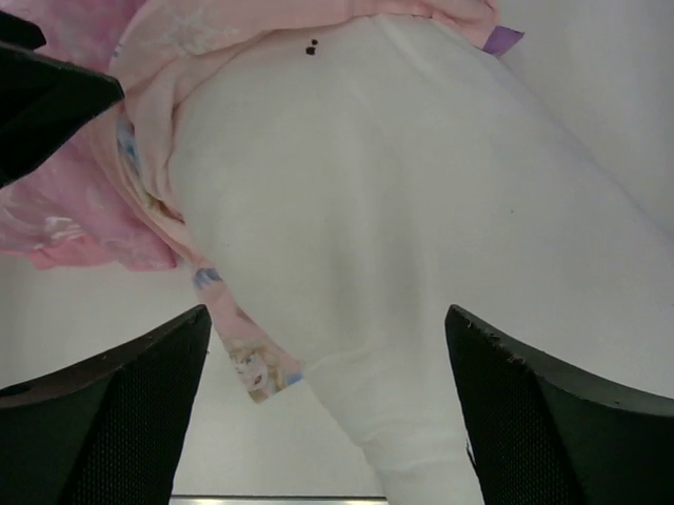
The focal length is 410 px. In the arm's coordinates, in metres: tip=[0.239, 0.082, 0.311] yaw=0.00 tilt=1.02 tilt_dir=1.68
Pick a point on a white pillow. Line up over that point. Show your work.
White pillow: pixel (400, 210)
Where the gripper would land: (360, 313)
Offset right in the picture ≈ 0.025 m
Offset up in the picture ≈ 0.063 m
Picture right, in the arm's axes = (cos(yaw), sin(yaw)) = (cos(0.00), sin(0.00)) = (1.000, 0.000)
Picture up, in the arm's axes = (-sin(yaw), cos(yaw)) = (0.000, 1.000)
Move = offset right · picture right + offset up · picture up = 0.025 · (1.000, 0.000) + 0.063 · (0.000, 1.000) = (0.025, 0.063) m
Target = tip + move = (0.239, 0.082) + (0.025, 0.063) = (0.264, 0.145) m
Distance to move = √(0.025² + 0.063²) = 0.068 m
Lined up before moving (within 0.02 m)? 0.068 ≥ 0.02, so no
